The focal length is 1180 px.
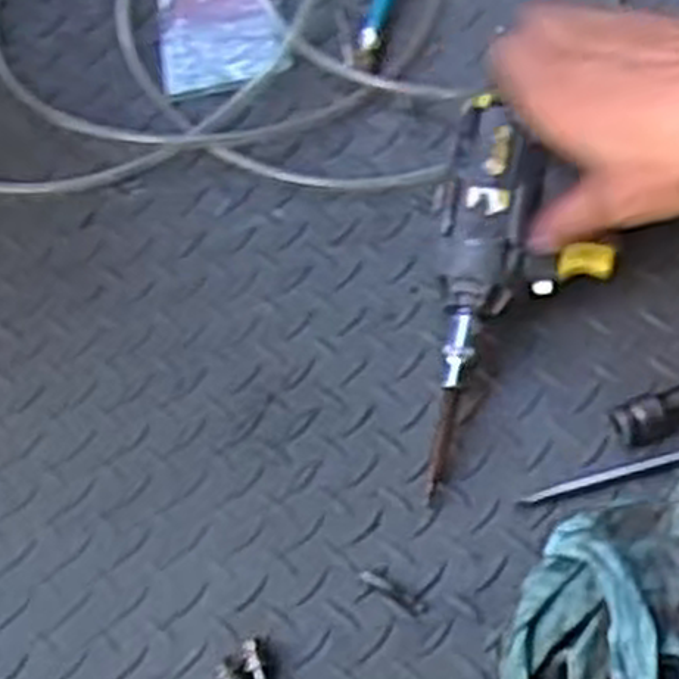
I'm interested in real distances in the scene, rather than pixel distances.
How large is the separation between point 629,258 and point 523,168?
0.098 meters

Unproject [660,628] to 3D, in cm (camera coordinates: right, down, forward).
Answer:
(12.8, 11.5, 47.0)

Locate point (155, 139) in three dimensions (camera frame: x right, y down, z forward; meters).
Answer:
(-0.113, -0.123, 0.723)

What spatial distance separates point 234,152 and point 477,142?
162 mm

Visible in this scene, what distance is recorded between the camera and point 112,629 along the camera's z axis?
1.977 feet

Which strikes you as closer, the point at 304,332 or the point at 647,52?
the point at 647,52

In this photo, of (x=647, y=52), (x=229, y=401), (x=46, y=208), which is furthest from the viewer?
(x=46, y=208)

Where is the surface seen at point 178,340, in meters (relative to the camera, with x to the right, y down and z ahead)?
(-0.092, 0.001, 0.675)

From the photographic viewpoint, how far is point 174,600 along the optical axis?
60.7cm

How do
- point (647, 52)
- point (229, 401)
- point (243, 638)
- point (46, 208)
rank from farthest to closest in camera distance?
point (46, 208) → point (229, 401) → point (243, 638) → point (647, 52)

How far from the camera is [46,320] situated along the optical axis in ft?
2.255

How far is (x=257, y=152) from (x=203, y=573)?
0.861 ft

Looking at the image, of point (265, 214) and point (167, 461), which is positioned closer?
point (167, 461)

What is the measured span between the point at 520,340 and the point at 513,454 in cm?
6.9

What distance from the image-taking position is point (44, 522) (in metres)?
0.634

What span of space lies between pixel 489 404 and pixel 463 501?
0.058 meters

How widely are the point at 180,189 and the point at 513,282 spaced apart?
22.7cm

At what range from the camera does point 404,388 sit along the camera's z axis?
0.655 meters

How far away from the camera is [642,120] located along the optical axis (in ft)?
1.699

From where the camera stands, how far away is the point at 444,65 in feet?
2.468

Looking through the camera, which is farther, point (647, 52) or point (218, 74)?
point (218, 74)

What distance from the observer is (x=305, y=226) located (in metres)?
0.710

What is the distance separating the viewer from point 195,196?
0.725 meters
